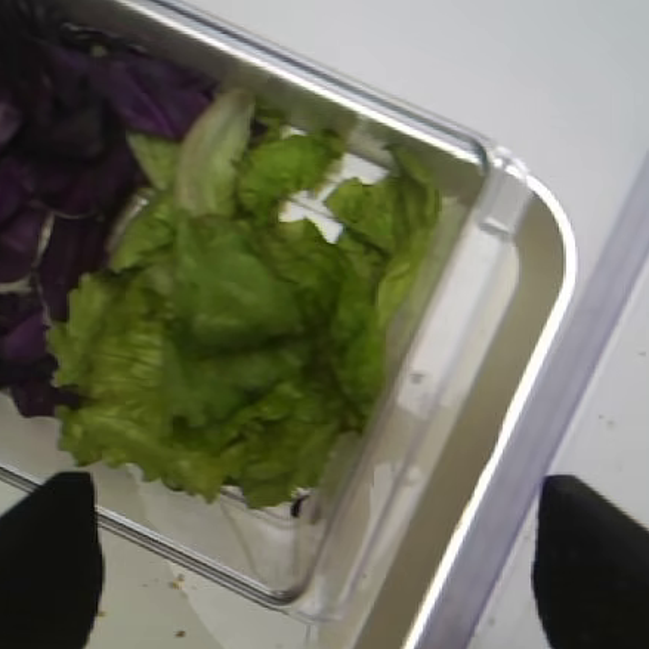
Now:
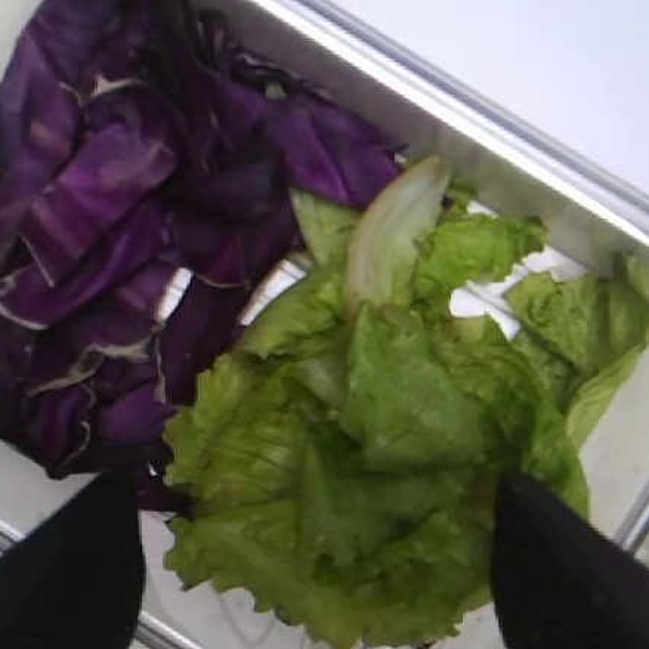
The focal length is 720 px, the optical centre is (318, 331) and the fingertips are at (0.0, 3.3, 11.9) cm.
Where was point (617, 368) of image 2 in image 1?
[409, 245]
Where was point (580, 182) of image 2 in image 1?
[351, 96]
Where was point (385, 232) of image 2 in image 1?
[201, 155]
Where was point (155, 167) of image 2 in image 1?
[3, 125]
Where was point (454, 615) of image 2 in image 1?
[302, 461]
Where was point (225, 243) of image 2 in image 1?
[75, 182]
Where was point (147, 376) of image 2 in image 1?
[34, 306]
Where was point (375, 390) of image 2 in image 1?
[198, 280]
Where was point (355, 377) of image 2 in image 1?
[179, 271]
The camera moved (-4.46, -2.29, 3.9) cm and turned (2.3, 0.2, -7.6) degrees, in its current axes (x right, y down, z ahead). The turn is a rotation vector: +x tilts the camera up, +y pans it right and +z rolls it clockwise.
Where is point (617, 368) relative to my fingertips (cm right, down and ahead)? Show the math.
Match in image 1: (409, 245)
Lens distortion: small
With the camera's turn undone = (409, 245) rotated by (-2.3, -0.2, 7.6) degrees = (415, 287)
Disparity in x = 415 − 617 = -202 px
Pixels from centre = 415 − 318 = 97 px
Depth = (focal length × move right − pixels from centre × move ahead) ÷ disparity = (720 × (-4.46) − 97 × 3.9) ÷ (-202) = (-3211.2 − 378.3) ÷ (-202) = -3589.5 ÷ (-202) = 17.8 cm
Right of the camera = (x − centre x) × depth ÷ focal length = (617 − 318) × 17.8 ÷ 720 = 7.4 cm
Down from the camera = (y − centre y) × depth ÷ focal length = (368 − 331) × 17.8 ÷ 720 = 0.9 cm
Offset = (right, down, depth) − fingertips = (7.4, 0.9, 17.8) − (0.0, 3.3, 11.9) = (7.4, -2.4, 5.9) cm
Between the fingers? no
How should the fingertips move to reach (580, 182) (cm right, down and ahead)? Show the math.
Match in image 1: (351, 96)
Lens distortion: small
With the camera's turn undone = (351, 96) rotated by (-2.3, -0.2, 7.6) degrees = (377, 134)
Disparity in x = 377 − 580 = -203 px
Pixels from centre = 377 − 318 = 59 px
Depth = (focal length × move right − pixels from centre × move ahead) ÷ disparity = (720 × (-4.46) − 59 × 3.9) ÷ (-203) = (-3211.2 − 230.1) ÷ (-203) = -3441.3 ÷ (-203) = 17.0 cm
Right of the camera = (x − centre x) × depth ÷ focal length = (580 − 318) × 17.0 ÷ 720 = 6.2 cm
Down from the camera = (y − centre y) × depth ÷ focal length = (182 − 331) × 17.0 ÷ 720 = -3.5 cm
Offset = (right, down, depth) − fingertips = (6.2, -3.5, 17.0) − (0.0, 3.3, 11.9) = (6.2, -6.8, 5.1) cm
Between the fingers? no
